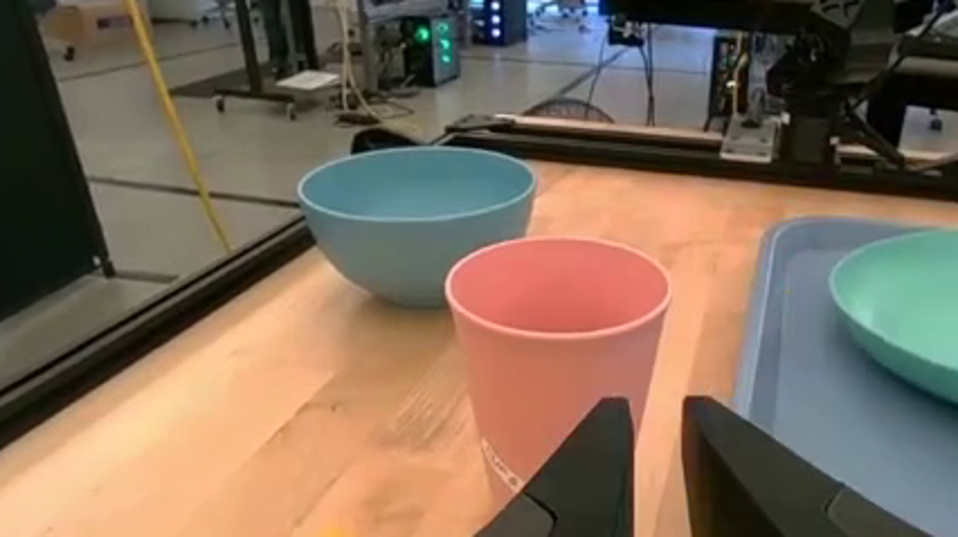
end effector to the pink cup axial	12 centimeters
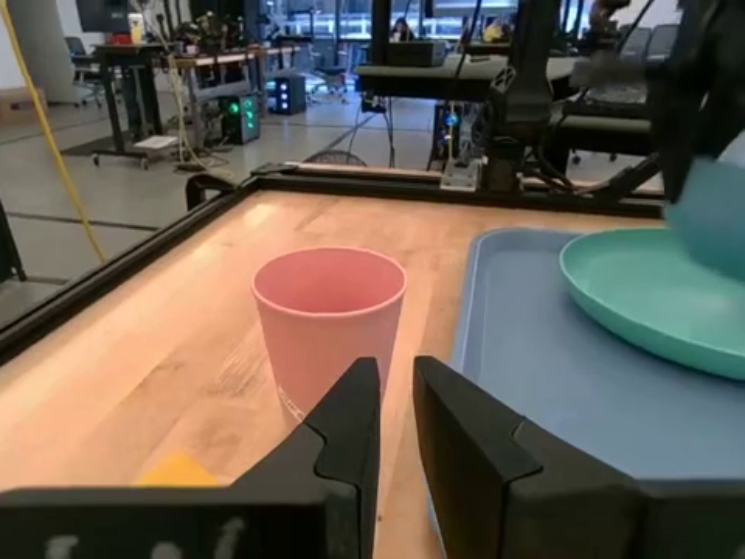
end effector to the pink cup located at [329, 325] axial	12 centimeters
